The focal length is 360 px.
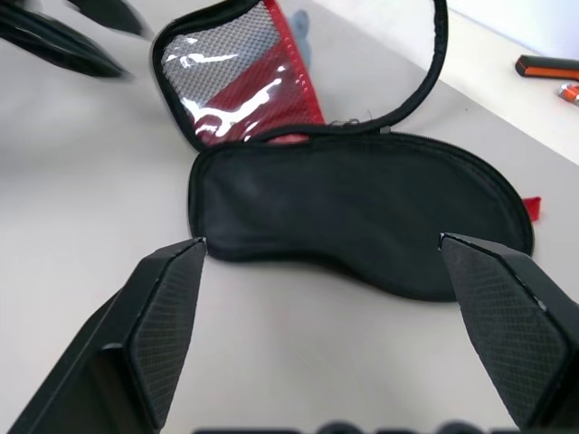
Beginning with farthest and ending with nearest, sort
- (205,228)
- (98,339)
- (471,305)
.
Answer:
(205,228), (471,305), (98,339)

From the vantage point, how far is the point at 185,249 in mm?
87

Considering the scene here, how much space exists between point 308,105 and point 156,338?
23.1cm

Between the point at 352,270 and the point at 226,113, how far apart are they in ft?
0.48

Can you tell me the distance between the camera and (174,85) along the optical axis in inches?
9.90

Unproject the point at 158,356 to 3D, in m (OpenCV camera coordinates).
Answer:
(-0.024, 0.027, 0.069)

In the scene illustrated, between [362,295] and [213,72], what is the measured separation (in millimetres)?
182

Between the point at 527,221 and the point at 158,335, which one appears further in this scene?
the point at 527,221

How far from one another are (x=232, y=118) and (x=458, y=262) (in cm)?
20.4

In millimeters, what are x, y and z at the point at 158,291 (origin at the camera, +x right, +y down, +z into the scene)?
(-24, 14, 69)

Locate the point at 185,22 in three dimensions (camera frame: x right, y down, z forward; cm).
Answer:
(-6.7, -13.3, 24.1)

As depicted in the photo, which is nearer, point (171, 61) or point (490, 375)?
point (490, 375)

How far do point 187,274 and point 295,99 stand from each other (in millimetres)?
208

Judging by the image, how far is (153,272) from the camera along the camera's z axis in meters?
0.07

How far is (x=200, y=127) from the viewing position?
256 mm

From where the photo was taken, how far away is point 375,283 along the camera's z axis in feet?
0.62

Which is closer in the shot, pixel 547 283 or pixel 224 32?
pixel 547 283

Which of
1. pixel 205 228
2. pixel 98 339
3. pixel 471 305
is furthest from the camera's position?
pixel 205 228

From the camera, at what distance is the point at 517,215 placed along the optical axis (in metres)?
0.23

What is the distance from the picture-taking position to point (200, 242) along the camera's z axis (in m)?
0.10

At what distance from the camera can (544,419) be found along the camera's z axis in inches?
2.47

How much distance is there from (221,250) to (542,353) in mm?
161

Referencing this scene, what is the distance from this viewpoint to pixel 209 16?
242 millimetres
